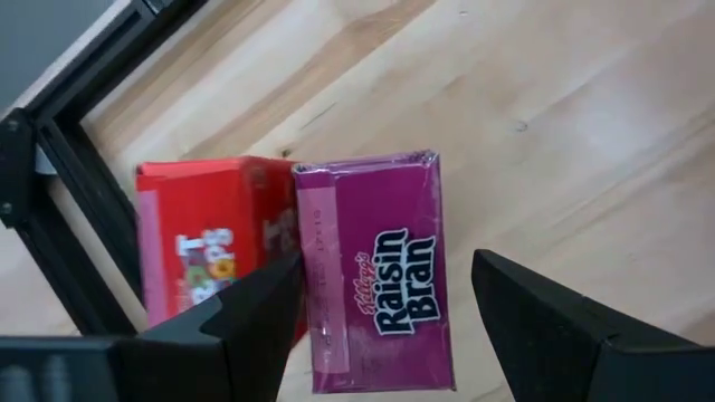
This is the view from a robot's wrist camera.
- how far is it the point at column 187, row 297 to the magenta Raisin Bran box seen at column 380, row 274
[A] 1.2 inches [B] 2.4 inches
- B
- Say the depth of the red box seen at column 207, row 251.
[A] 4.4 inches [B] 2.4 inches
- A
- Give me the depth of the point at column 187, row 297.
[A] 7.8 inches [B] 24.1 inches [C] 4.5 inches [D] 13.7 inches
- C
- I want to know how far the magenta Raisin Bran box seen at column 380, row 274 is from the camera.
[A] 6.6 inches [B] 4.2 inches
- B
